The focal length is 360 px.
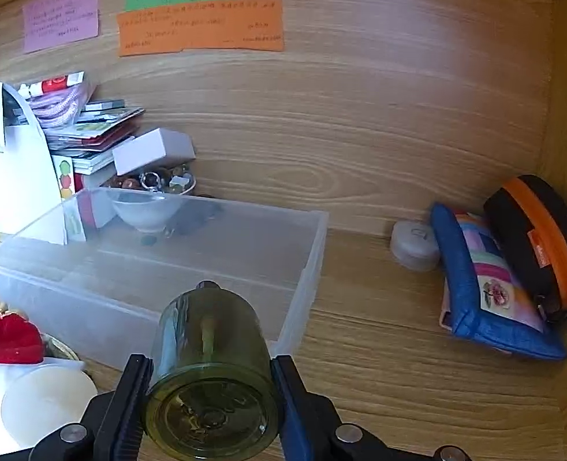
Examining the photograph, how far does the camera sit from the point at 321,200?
0.436 m

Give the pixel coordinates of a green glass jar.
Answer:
(213,390)

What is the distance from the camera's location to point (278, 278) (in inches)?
13.32

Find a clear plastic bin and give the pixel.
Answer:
(305, 264)

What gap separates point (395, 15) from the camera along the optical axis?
322mm

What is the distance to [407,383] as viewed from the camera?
0.802ft

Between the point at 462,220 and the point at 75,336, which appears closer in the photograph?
the point at 75,336

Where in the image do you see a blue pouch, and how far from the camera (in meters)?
(489, 287), 0.257 meters

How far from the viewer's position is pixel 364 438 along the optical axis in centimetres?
7.2

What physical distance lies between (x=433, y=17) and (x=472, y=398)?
361 millimetres

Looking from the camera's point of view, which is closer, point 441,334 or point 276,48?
point 441,334

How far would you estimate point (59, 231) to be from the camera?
307 millimetres

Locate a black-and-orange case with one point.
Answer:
[543, 240]

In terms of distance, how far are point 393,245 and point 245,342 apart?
330mm

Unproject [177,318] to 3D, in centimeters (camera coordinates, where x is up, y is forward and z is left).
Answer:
(-2.8, 11.0, 3.4)

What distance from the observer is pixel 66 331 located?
222 mm

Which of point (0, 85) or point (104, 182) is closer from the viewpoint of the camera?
point (0, 85)

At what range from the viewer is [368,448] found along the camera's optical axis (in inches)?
2.70

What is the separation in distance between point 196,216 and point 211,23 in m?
0.230

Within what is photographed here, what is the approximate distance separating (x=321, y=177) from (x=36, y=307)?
331 millimetres

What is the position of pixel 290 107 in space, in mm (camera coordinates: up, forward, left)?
(141, 394, -13)
